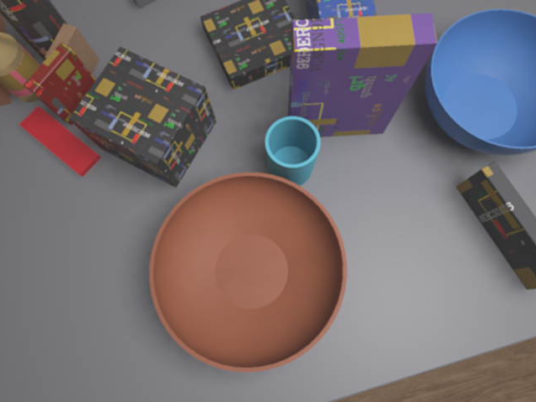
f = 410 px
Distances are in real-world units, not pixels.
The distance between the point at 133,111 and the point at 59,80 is 0.11 m.
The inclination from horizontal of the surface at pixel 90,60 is 90°.
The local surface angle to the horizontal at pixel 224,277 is 0°.
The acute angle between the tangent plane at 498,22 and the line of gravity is 9°.
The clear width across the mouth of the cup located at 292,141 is 0.05 m.
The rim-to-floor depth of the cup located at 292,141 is 0.07 m.
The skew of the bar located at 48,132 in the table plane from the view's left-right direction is 38°.
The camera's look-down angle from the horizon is 75°.
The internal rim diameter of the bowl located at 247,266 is 0.19 m.
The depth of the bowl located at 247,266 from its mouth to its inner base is 0.06 m.
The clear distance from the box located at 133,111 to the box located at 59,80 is 0.05 m.
